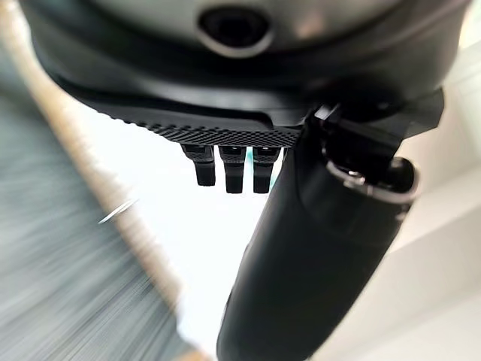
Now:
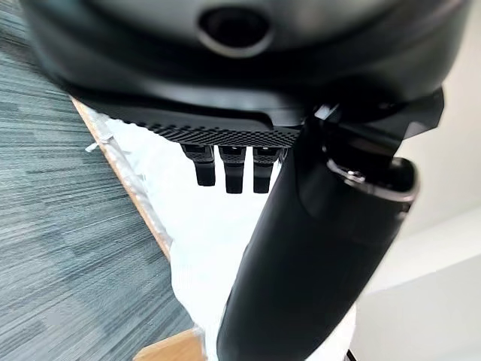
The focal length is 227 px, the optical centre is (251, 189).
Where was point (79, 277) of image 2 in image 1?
[59, 355]
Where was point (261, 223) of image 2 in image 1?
on the gripper
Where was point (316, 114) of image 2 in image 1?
on the gripper
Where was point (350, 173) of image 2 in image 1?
on the gripper
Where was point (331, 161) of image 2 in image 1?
on the gripper
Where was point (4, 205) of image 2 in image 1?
out of view
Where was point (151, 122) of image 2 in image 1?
on the gripper
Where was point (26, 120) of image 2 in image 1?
out of view
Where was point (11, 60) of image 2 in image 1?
out of view
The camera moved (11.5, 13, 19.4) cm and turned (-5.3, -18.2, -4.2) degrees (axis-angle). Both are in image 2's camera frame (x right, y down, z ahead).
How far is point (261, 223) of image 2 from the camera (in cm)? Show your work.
Match in image 1: it moves with the camera, so can't triangulate
Depth ≈ 7.0 cm
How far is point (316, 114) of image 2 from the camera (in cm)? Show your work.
Match in image 1: it moves with the camera, so can't triangulate
Depth ≈ 6.0 cm
